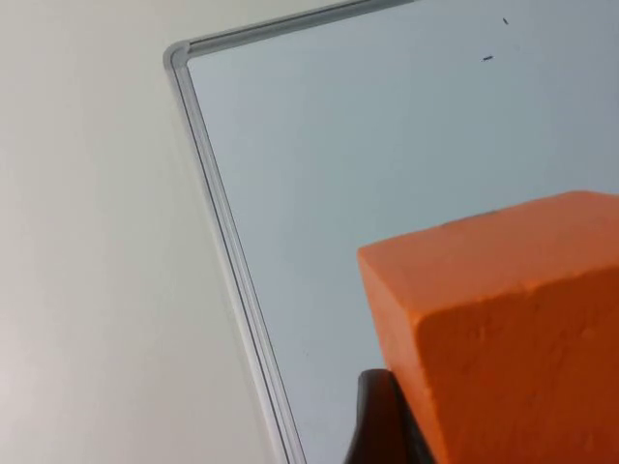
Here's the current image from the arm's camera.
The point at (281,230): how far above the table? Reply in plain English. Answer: It's 0.0 cm up.
